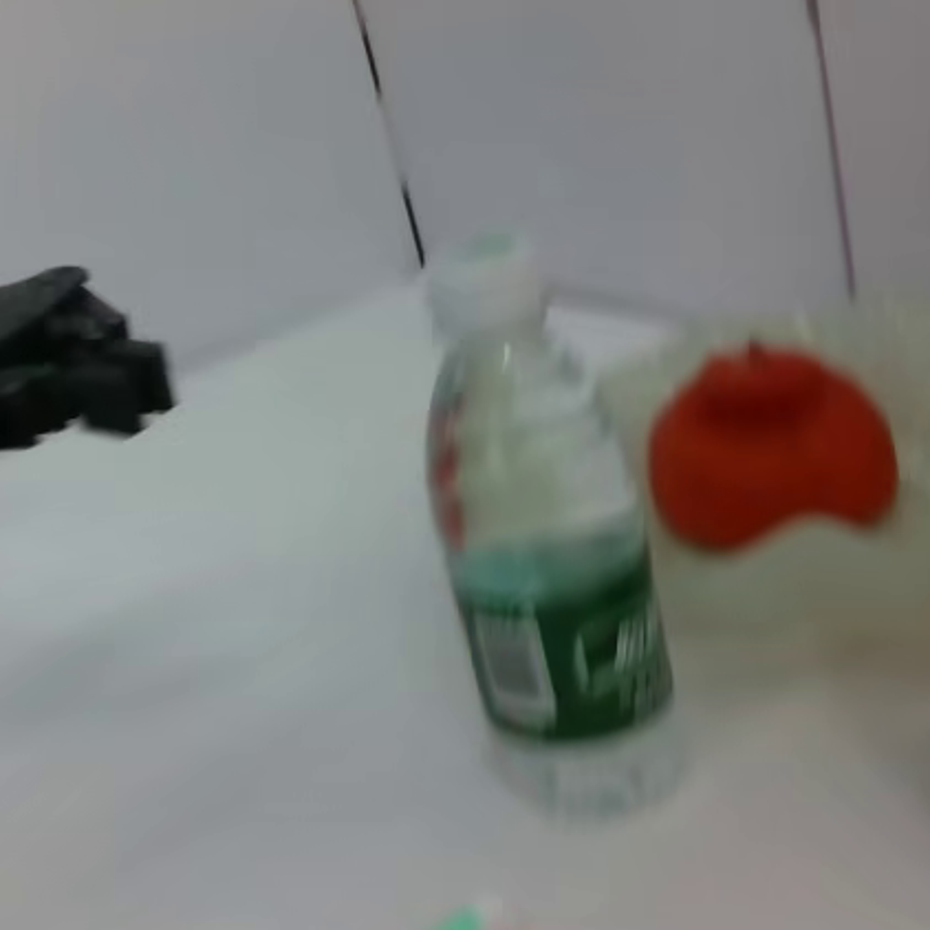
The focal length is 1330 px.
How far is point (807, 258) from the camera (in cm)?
65.4
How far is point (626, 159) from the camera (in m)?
0.737
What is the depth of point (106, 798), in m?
0.482
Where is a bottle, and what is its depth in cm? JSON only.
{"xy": [536, 512], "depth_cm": 36.4}
